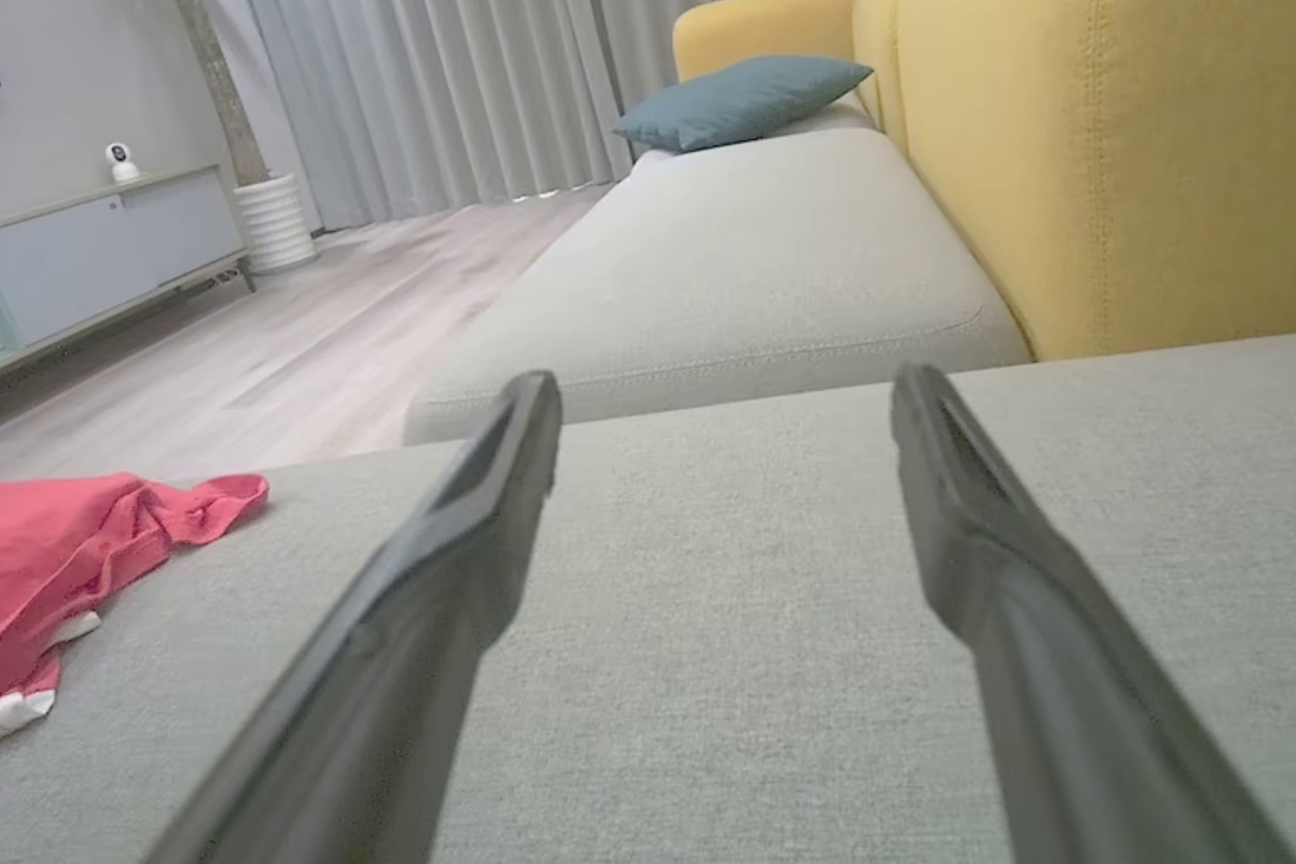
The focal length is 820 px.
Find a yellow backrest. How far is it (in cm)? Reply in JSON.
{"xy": [1216, 34], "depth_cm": 50.4}
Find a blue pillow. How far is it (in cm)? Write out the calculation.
Pixel: (755, 97)
Endpoints: (636, 141), (851, 63)
Span in pixels = √((851 − 636)² + (141 − 63)²) = 229 px
Real span ≈ 51.0 cm
Depth = focal length × real span ÷ span in pixels = 820 × 51.0 ÷ 229 = 182.6 cm
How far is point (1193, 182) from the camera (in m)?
0.538
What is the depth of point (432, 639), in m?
0.074
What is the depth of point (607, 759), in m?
0.260
